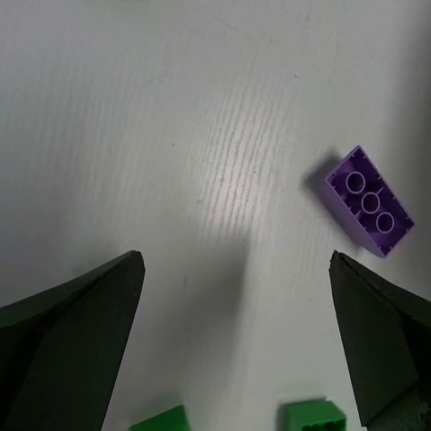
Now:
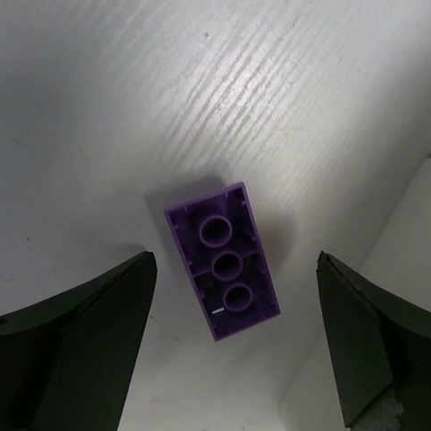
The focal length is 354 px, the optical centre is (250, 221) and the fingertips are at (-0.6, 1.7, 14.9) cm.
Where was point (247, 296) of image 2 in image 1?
[390, 220]
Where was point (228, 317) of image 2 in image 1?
[384, 239]
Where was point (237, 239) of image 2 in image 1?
[369, 183]
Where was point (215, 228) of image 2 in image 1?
[354, 181]
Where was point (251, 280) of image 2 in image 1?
[389, 207]
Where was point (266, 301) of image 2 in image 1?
[403, 219]
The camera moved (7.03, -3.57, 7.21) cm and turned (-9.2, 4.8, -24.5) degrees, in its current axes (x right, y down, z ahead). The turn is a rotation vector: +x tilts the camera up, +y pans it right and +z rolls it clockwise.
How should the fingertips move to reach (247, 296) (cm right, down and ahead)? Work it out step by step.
Same point in image 1: (390, 220)
Lens distortion: small
Corrected for the turn = (390, 220) rotated by (9.2, -4.8, 24.5) degrees = (358, 216)
Disparity in x = 358 - 247 = 111 px
Pixels from centre = 358 - 250 = 108 px
Depth = (focal length · move right - pixels from centre · move ahead) / disparity = (354 · 7.03 - 108 · 7.21) / 111 = (2488.62 - 778.68) / 111 = 1709.94 / 111 = 15.4 cm
Right of the camera = (x - centre x) · depth / focal length = (247 - 250) · 15.4 / 354 = -0.1 cm
Down from the camera = (y - centre y) · depth / focal length = (296 - 221) · 15.4 / 354 = 3.3 cm
From the fingertips = (right, down, depth) - fingertips = (-0.1, 3.3, 15.4) - (-0.6, 1.7, 14.9) = (0.5, 1.6, 0.5) cm
Between the fingers? maybe
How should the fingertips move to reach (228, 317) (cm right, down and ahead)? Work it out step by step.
Same point in image 1: (384, 239)
Lens distortion: small
Corrected for the turn = (384, 239) rotated by (9.2, -4.8, 24.5) degrees = (344, 230)
Disparity in x = 344 - 228 = 116 px
Pixels from centre = 344 - 250 = 94 px
Depth = (focal length · move right - pixels from centre · move ahead) / disparity = (354 · 7.03 - 94 · 7.21) / 116 = (2488.62 - 677.74) / 116 = 1810.88 / 116 = 15.6 cm
Right of the camera = (x - centre x) · depth / focal length = (228 - 250) · 15.6 / 354 = -1.0 cm
Down from the camera = (y - centre y) · depth / focal length = (317 - 221) · 15.6 / 354 = 4.2 cm
From the fingertips = (right, down, depth) - fingertips = (-1.0, 4.2, 15.6) - (-0.6, 1.7, 14.9) = (-0.4, 2.5, 0.7) cm
Between the fingers? no
